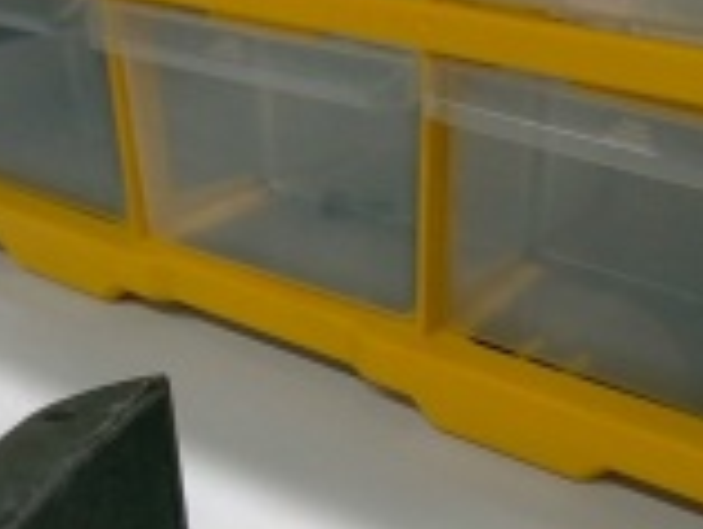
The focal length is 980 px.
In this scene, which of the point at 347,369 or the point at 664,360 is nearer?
the point at 664,360

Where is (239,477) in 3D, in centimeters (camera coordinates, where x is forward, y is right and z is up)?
(27.0, -2.9, -5.8)

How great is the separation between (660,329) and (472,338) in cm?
6.0

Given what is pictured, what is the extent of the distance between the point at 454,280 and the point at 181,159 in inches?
4.33

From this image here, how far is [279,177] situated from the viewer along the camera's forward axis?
31.8 centimetres

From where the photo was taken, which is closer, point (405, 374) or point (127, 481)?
point (127, 481)

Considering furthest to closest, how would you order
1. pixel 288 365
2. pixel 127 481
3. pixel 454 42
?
1. pixel 288 365
2. pixel 454 42
3. pixel 127 481

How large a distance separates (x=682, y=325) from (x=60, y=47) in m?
0.235

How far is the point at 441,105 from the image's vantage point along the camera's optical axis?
9.96 inches

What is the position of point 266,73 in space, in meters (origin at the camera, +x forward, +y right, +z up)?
(0.288, -0.022, 0.053)

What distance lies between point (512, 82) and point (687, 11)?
46 millimetres

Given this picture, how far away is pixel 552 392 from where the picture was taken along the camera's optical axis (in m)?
0.259

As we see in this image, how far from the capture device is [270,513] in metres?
0.255

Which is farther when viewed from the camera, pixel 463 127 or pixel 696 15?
pixel 463 127

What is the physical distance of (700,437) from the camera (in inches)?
9.30

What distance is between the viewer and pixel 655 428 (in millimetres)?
240

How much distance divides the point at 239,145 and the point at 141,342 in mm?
74

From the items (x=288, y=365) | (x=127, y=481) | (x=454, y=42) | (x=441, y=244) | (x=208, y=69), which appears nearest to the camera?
(x=127, y=481)

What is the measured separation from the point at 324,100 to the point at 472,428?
10.4 centimetres

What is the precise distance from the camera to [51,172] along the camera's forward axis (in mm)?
392

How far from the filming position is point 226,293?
1.091 feet

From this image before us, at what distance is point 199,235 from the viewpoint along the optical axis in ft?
1.140

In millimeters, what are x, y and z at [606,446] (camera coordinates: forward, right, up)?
(248, 67, -48)
